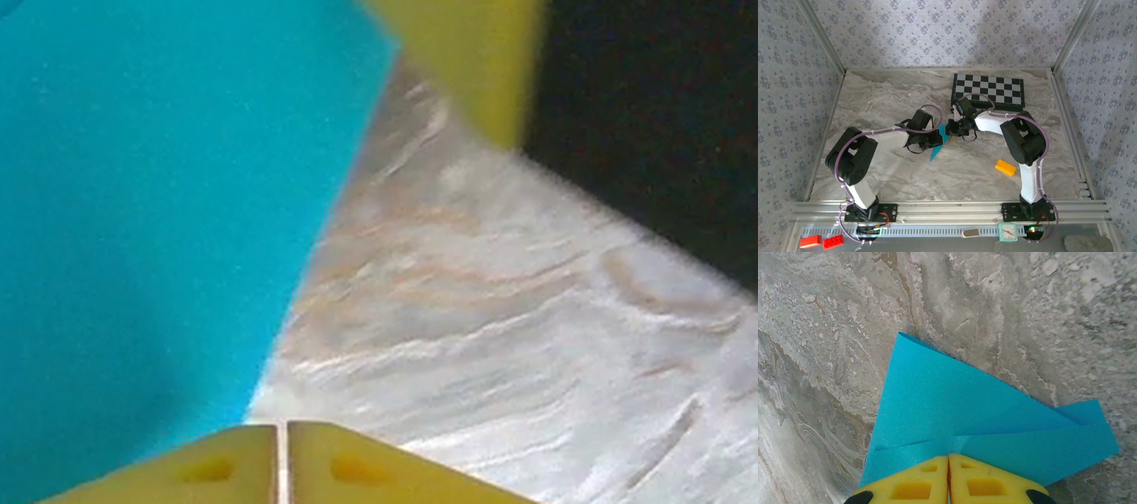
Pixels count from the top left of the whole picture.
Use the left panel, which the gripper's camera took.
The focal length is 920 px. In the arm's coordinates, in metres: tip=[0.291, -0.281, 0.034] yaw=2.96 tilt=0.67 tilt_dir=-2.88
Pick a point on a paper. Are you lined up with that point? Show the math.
Paper: pixel (138, 35)
Going straight down, the gripper lands at: (182, 399)
Gap right in the image ~ -0.004 m
Gap up in the image ~ 0.043 m
Image right, in the arm's axes = (cos(yaw), sin(yaw)) = (cos(2.96), sin(2.96)) = (-0.984, 0.181)
Image up, in the arm's axes = (-sin(yaw), cos(yaw)) = (-0.181, -0.984)
Move = gap right * image right + gap up * image up = -0.004 * (-0.984, 0.181) + 0.043 * (-0.181, -0.984) = (-0.004, -0.043) m
New position = tip + move = (0.291, -0.281) + (-0.004, -0.043) = (0.287, -0.324) m
Distance to move = sqrt((-0.004)**2 + (-0.043)**2) = 0.043 m
Lined up (within 0.02 m)? 0.043 >= 0.02, so no
